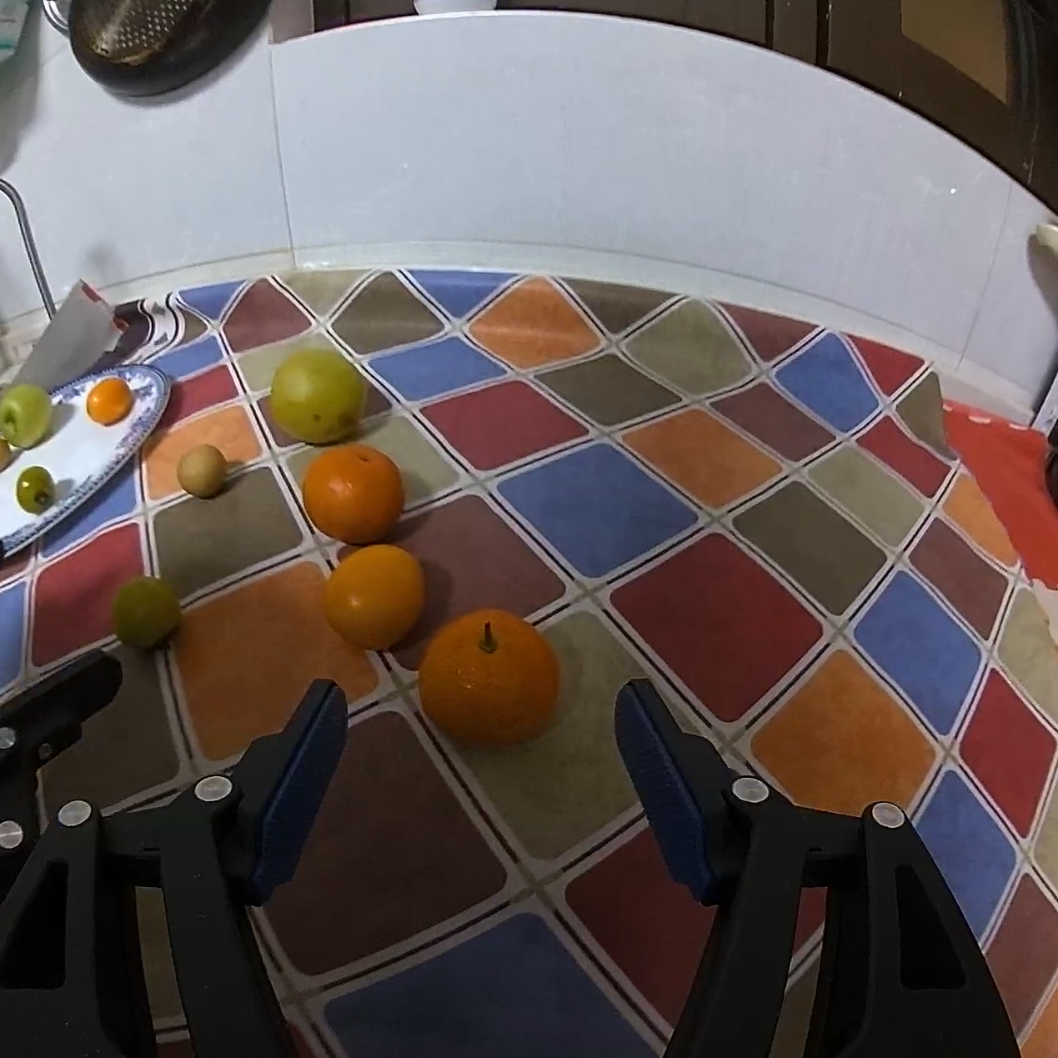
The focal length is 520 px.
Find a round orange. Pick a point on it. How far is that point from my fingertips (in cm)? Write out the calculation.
Where the fingertips would meet: at (484, 689), depth ≈ 12.9 cm
Round orange: at (489, 675), depth ≈ 13.4 cm
Forward = object depth - fingertip depth = 13.4 - 12.9 = 0.5 cm
Right of the fingertips ≈ 0.1 cm
Down from the fingertips ≈ -0.3 cm
Total distance = √(forward² + right² + down²) = √(0.5² + 0.1² + (-0.3)²) = 0.6 cm
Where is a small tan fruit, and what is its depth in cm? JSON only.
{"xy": [203, 473], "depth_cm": 22.0}
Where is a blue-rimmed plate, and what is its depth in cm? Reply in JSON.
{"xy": [82, 453], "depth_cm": 26.6}
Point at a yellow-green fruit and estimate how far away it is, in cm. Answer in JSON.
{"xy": [318, 393], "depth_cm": 23.0}
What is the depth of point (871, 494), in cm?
23.3
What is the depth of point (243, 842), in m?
0.063
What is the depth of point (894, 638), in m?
0.170
